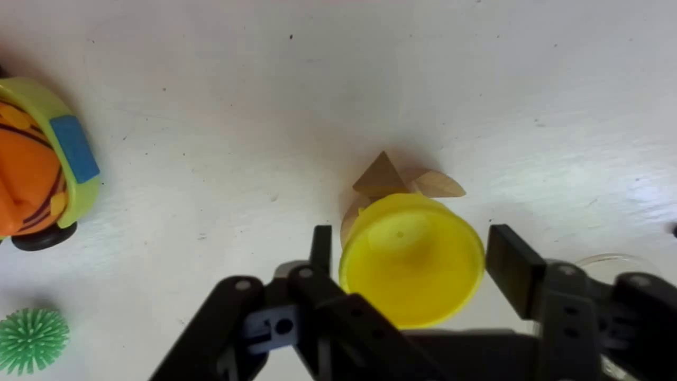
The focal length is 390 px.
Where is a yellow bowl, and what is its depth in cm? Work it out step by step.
Position in the image: (412, 291)
Opposite edges: (356, 221), (469, 300)
Size in the image = √((469 - 356)² + (300 - 221)²) = 138 px
Real size ≈ 5.8 cm
Distance from the camera = focal length × real size / size in the image = 390 × 5.8 / 138 = 16.4 cm
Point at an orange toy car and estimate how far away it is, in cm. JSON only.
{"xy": [26, 180], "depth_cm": 16.8}
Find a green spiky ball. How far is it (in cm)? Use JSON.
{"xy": [33, 342], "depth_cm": 22.8}
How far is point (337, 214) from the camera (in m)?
0.23
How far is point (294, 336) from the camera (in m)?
0.12
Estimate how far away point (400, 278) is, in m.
0.18
